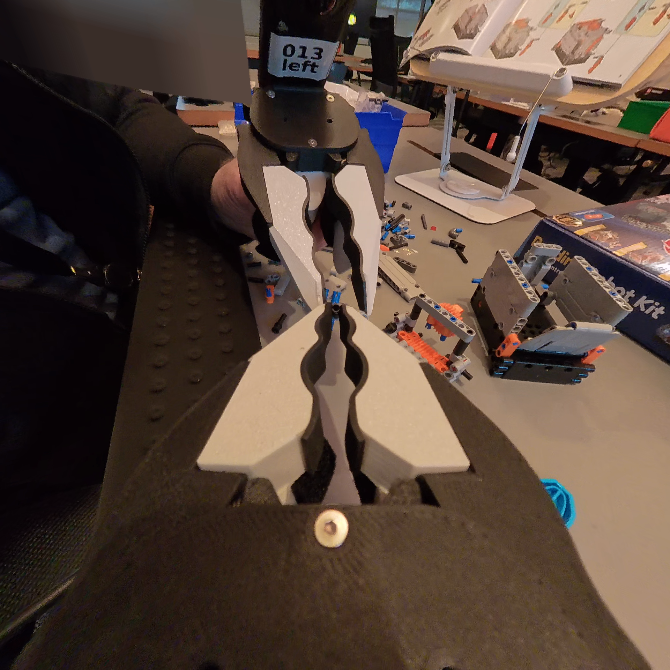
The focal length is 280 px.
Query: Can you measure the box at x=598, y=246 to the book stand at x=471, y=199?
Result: I'd say 26.6cm.
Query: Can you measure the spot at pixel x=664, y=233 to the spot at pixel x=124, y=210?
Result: I'd say 59.5cm.
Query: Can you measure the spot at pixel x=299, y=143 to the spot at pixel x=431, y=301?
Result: I'd say 14.8cm.
